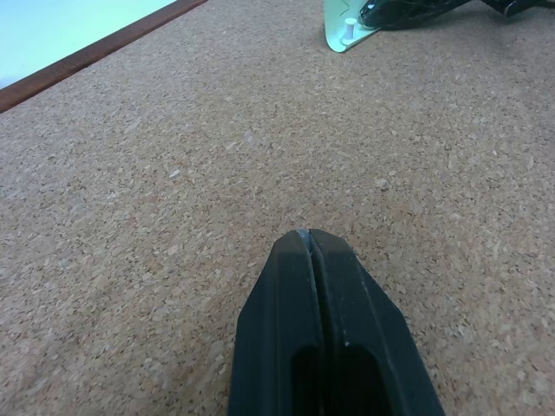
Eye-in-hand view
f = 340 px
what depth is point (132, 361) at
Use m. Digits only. 0.087
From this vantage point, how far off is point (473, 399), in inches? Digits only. 3.0
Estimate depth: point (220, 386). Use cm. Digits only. 8.2
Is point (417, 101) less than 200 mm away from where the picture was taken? yep
